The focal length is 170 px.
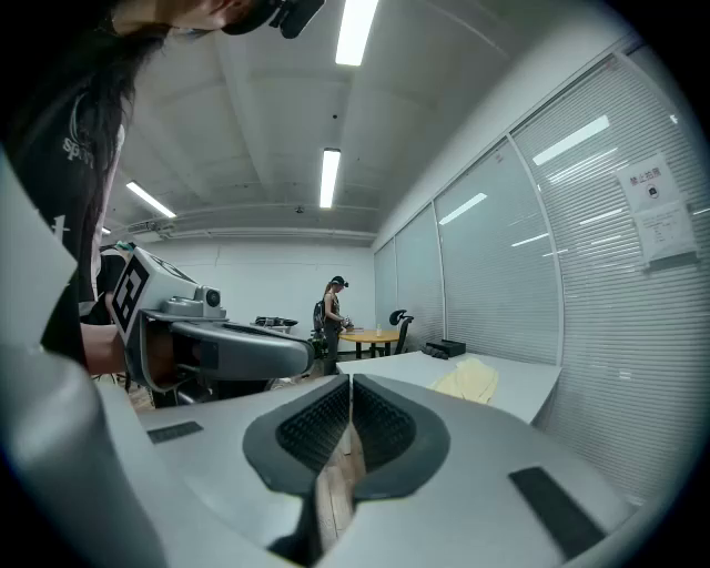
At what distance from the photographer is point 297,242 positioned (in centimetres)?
376.4

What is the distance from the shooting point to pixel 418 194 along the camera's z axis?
2.036 metres

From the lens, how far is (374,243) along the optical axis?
154.49 inches

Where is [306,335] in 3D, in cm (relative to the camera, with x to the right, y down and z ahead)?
(-106.5, 97.6, 345.4)

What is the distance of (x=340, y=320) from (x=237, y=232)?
9.666ft

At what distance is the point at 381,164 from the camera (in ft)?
8.831

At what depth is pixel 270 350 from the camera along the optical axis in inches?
3.63

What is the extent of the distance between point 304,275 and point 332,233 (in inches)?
44.16

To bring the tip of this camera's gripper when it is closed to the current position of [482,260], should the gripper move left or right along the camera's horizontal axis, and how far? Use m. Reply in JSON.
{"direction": "right", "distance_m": 1.048}

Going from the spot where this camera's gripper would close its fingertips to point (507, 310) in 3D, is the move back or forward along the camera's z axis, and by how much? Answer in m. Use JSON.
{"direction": "forward", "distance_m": 0.856}

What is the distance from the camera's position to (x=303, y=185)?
321.9cm

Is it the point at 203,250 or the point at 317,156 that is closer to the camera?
the point at 317,156

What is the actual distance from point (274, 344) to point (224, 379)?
0.042 m

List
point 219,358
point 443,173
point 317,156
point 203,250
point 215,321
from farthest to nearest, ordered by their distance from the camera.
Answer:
point 203,250 → point 317,156 → point 443,173 → point 215,321 → point 219,358

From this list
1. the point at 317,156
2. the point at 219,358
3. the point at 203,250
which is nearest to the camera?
the point at 219,358

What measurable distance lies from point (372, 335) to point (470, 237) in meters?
1.620

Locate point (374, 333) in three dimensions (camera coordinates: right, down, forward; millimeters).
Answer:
(261, 627, 2379)

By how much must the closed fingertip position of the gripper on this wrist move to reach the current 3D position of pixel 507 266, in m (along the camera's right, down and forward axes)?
(1.096, -0.222, 0.858)

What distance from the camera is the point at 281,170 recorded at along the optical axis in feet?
8.954

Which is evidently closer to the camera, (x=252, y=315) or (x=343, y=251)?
(x=252, y=315)

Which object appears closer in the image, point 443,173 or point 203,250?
point 443,173

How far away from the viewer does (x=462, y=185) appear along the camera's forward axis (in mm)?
1320

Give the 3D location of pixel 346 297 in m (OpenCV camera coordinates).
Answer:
(-0.221, 0.177, 3.792)

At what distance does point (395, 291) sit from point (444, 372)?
2083 millimetres

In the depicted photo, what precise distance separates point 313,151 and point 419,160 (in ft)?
5.928

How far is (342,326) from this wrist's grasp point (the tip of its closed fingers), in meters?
2.242

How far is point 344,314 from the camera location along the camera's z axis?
3.711 m
